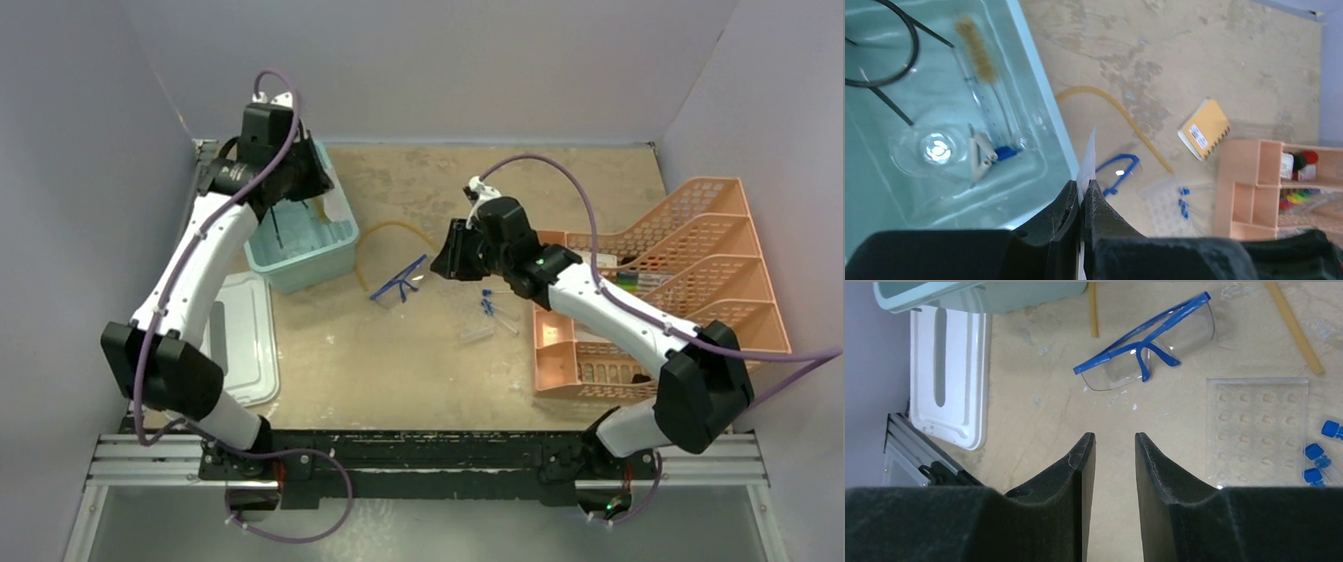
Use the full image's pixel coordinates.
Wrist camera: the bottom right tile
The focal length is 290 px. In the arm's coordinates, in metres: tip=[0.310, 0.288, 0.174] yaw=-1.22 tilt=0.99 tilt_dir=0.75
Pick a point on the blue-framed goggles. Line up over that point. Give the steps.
Blue-framed goggles: pixel (1149, 346)
Where the gripper would land: (1198, 421)
Gap right in the image ≈ -0.041 m
Gap up in the image ≈ 0.076 m
Image right, in the arm's axes = (cos(yaw), sin(yaw)) = (cos(-1.22), sin(-1.22)) = (0.344, -0.939)
Image up, in the arm's axes = (-sin(yaw), cos(yaw)) = (0.939, 0.344)
Move = gap right * image right + gap up * image up = -0.041 * (0.344, -0.939) + 0.076 * (0.939, 0.344) = (0.057, 0.065) m
New position = tip + move = (0.310, 0.288) + (0.057, 0.065) = (0.367, 0.353) m
Length of the move = sqrt(0.057^2 + 0.065^2) = 0.086 m
Lined up already (within 0.02 m)? 0.086 >= 0.02, so no
